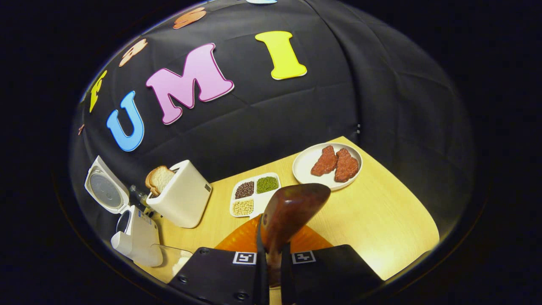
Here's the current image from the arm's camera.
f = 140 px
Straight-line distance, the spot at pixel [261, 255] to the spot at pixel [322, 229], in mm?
around 210mm
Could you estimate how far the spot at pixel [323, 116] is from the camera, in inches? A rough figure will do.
around 23in
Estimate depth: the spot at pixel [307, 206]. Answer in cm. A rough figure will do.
around 6cm
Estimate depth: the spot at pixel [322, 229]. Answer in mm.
around 216mm
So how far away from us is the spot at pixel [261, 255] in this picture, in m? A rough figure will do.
around 0.07m
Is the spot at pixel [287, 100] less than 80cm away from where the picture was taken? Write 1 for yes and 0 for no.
1
